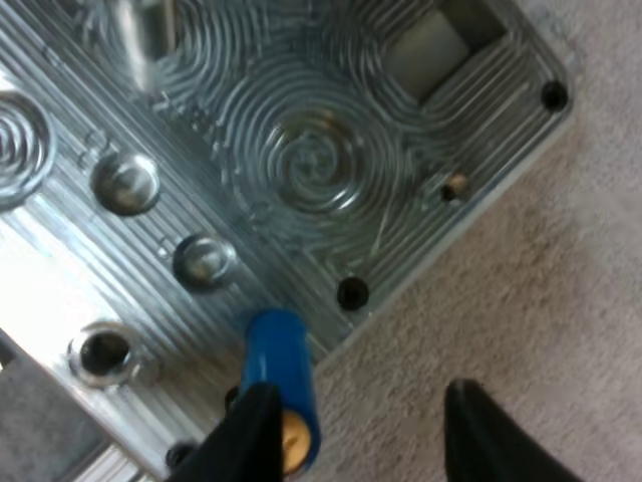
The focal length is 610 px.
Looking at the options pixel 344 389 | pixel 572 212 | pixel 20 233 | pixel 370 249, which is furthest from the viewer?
pixel 572 212

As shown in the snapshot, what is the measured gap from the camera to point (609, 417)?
28.0cm

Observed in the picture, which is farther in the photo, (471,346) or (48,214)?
(471,346)

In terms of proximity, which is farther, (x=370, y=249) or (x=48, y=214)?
(x=370, y=249)

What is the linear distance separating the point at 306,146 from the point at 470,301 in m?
0.116

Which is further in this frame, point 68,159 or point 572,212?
point 572,212

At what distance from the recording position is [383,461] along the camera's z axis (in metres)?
0.254

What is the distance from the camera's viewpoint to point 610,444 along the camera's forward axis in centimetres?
28.1

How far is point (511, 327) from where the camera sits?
26.7cm

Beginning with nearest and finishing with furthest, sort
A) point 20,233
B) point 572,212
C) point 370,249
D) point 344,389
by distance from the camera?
point 20,233 → point 370,249 → point 344,389 → point 572,212

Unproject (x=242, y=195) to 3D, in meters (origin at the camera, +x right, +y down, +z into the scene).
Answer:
(-0.026, -0.016, 0.179)

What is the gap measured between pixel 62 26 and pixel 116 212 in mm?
52

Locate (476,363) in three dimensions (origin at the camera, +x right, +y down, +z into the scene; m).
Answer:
(0.063, 0.048, 0.263)

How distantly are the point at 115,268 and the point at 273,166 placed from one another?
2.11 inches

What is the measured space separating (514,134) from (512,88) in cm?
1.5

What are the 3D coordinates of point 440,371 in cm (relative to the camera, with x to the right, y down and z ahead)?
(4.7, 5.1, 25.9)

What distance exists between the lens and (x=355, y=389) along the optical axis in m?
0.250

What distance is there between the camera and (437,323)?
25.8 cm

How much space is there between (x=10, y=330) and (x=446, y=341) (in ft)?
0.544

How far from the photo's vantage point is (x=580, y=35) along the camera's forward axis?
27.0 centimetres

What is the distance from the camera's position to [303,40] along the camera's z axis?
7.18 inches

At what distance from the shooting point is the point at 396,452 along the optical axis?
0.256 meters
